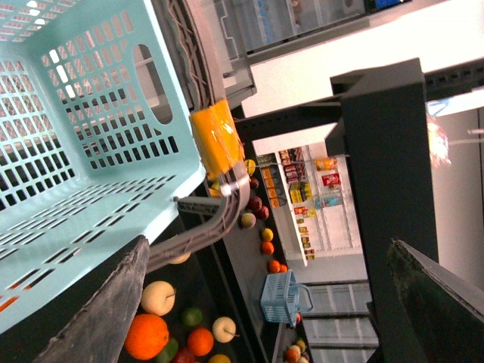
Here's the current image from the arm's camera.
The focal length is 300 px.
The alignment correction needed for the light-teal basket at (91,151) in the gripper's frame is 23.0 cm left and 11.1 cm down.
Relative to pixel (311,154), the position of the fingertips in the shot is lower.
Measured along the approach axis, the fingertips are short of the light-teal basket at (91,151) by 33.3 cm.
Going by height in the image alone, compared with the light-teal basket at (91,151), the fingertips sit lower.
